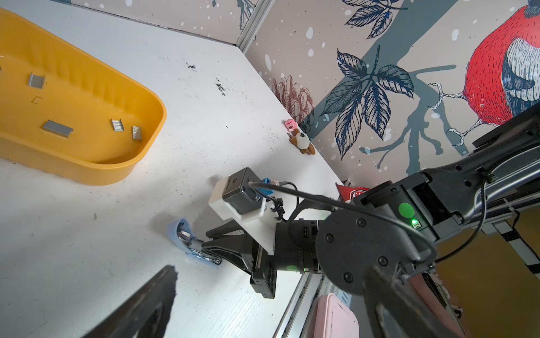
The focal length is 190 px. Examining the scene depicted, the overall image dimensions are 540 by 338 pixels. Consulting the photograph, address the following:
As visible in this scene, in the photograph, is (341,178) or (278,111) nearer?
(278,111)

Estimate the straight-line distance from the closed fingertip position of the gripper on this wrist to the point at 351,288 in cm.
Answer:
8.1

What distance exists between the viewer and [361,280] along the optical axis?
0.448 feet

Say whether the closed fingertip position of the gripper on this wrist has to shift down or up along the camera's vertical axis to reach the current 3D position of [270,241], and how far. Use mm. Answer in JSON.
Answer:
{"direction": "down", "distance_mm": 28}

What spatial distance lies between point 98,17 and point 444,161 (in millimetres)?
1002

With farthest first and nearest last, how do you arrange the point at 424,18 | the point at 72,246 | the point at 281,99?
the point at 281,99 > the point at 424,18 > the point at 72,246

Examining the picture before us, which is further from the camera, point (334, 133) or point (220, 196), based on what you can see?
point (334, 133)

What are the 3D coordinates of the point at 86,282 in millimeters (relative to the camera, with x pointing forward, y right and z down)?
(209, -201, 121)

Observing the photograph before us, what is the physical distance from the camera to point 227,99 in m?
0.559

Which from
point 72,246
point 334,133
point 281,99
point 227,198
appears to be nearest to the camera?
point 227,198

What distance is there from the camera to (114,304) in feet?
0.700

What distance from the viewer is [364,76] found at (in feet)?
2.113

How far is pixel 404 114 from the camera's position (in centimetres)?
62.0

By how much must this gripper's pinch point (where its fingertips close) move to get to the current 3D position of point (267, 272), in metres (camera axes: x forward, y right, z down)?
(0.111, -0.001, 0.058)

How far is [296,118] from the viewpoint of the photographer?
0.834 m

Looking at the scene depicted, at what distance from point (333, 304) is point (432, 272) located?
638 mm

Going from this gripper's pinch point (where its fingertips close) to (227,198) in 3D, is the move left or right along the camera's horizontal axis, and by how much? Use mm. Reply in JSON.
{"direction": "left", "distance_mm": 37}

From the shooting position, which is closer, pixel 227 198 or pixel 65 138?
pixel 227 198

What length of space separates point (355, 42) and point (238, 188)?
68.2cm

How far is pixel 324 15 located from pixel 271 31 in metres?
0.221

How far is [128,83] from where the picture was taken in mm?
306

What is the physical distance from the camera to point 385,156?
693 millimetres

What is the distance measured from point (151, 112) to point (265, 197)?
271mm

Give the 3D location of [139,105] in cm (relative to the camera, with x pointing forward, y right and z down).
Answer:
(32.9, -22.5, -9.6)

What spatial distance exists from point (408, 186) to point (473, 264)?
2.710ft

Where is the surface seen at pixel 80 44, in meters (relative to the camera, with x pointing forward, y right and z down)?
(0.358, -0.355, -0.213)

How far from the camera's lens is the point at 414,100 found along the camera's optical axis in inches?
23.46
